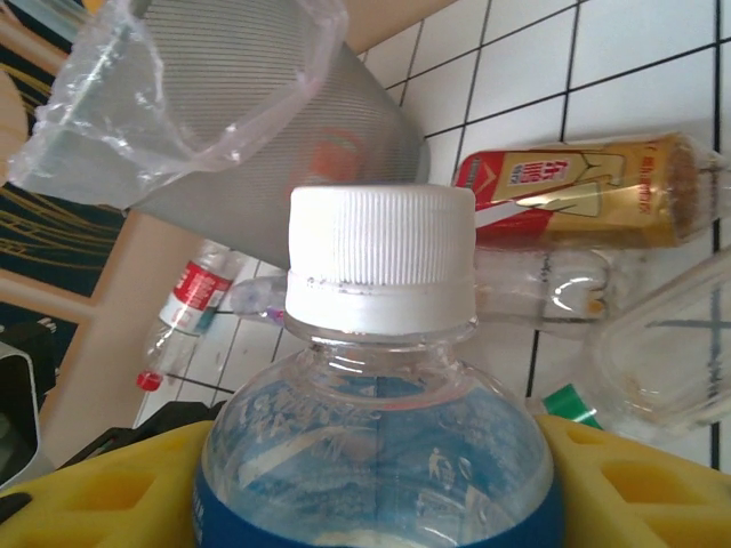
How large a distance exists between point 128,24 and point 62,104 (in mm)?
57

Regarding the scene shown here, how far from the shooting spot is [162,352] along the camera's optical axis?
62.5cm

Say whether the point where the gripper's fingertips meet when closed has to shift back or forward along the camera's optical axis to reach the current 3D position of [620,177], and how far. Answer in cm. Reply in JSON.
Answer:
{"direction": "forward", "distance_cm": 15.2}

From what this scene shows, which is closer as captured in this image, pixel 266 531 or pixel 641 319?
pixel 266 531

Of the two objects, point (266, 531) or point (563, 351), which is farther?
point (563, 351)

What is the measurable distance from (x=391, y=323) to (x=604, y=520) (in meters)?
0.041

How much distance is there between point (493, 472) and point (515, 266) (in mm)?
294

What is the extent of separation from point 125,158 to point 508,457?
28.3cm

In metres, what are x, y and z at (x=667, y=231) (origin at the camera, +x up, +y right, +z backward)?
(0.026, 0.163, -0.240)

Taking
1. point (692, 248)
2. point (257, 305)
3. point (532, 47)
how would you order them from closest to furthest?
point (692, 248) < point (532, 47) < point (257, 305)

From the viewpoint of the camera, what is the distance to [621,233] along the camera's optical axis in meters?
0.256

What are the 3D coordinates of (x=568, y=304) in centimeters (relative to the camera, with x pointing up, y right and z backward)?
(-1.7, 13.7, -30.4)

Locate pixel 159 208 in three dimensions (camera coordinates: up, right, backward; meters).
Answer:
(0.056, -0.163, -0.355)

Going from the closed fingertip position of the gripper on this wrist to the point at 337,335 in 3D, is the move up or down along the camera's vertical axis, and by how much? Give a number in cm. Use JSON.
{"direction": "up", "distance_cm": 2.5}

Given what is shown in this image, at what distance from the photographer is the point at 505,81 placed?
0.427 metres

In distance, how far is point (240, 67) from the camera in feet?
0.936

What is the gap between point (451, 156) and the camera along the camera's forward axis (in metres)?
0.439

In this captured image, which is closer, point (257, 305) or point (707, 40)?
point (707, 40)

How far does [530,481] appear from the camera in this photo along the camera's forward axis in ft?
0.228

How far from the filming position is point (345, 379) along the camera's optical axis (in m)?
0.076

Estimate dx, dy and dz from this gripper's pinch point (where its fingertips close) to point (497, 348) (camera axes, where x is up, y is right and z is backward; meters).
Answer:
(-0.016, 0.094, -0.234)

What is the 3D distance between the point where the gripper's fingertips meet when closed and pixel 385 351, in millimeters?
29

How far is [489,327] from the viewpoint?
0.339 m

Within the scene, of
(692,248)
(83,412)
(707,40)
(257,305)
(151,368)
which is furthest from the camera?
(83,412)

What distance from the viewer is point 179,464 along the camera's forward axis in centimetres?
7.3

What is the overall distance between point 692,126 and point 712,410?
0.183 metres

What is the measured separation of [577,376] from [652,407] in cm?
4.4
